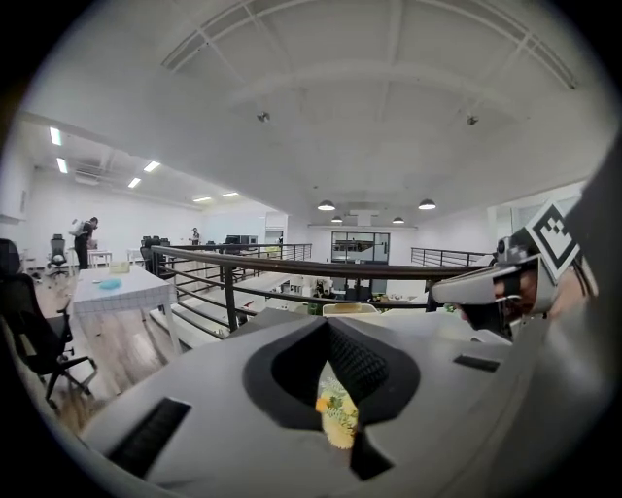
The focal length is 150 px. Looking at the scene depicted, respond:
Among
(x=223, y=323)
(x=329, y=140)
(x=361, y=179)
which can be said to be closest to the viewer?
(x=223, y=323)

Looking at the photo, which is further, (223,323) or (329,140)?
(329,140)

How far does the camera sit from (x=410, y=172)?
3.40 meters

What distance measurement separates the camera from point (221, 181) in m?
2.10

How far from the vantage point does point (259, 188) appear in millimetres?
3114

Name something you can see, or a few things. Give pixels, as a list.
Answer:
- flowers (337, 413)

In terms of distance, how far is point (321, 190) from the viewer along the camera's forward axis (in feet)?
15.91

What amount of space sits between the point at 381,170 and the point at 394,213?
2972mm

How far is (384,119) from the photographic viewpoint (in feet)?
6.64

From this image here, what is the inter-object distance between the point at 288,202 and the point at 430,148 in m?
4.16

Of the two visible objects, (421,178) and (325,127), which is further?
(421,178)

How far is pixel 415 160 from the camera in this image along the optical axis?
2.93 metres

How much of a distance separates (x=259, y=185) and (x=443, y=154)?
14.251 ft

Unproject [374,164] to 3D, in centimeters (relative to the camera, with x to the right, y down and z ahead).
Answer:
(141.6, -216.7, 338.7)

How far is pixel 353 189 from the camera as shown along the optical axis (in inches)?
184.98

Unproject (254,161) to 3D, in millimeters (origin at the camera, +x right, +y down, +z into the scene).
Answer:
(-1370, -1781, 2620)

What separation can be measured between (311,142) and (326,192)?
2.26 m

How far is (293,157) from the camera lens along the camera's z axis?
320.2 cm
